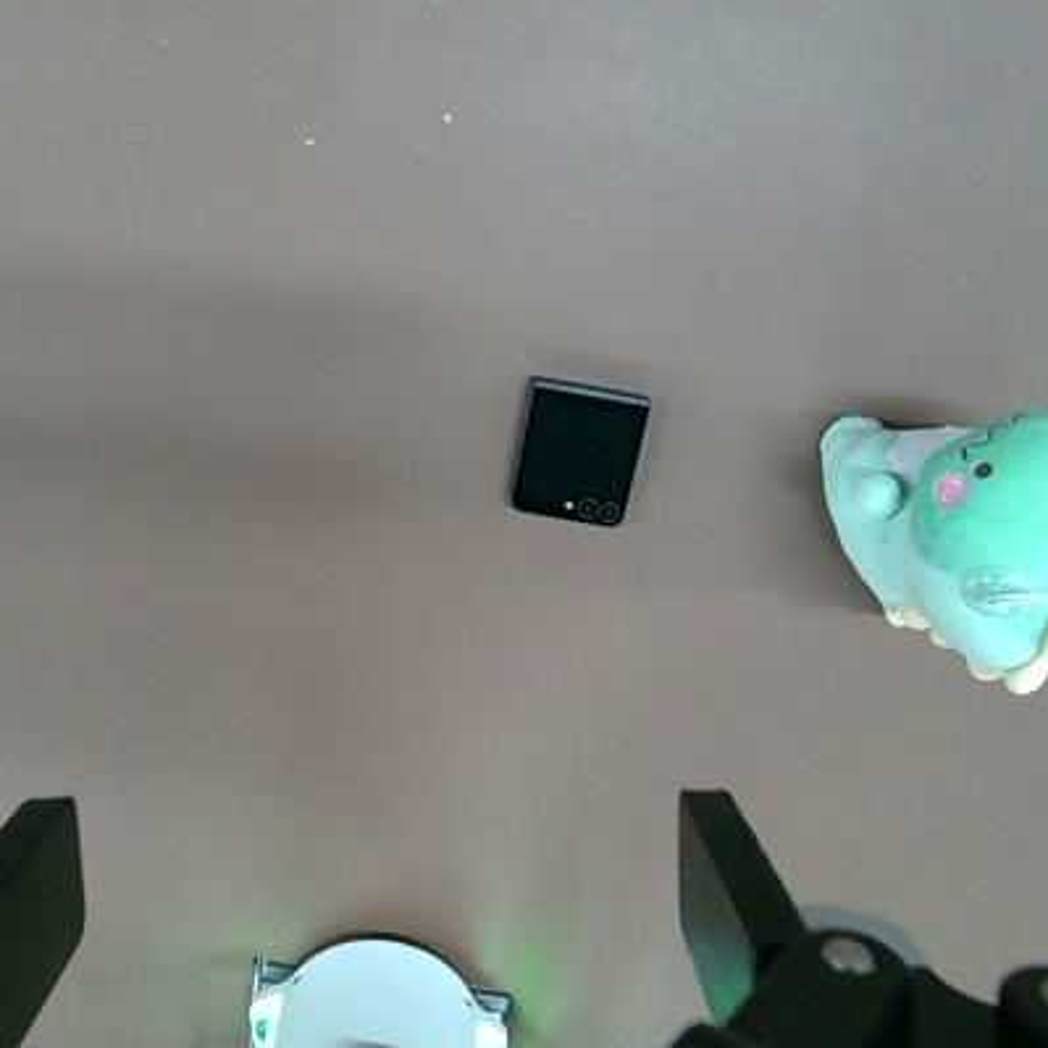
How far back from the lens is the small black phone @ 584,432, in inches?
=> About 24.2 in.
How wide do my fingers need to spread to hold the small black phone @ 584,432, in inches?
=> About 2.8 in.
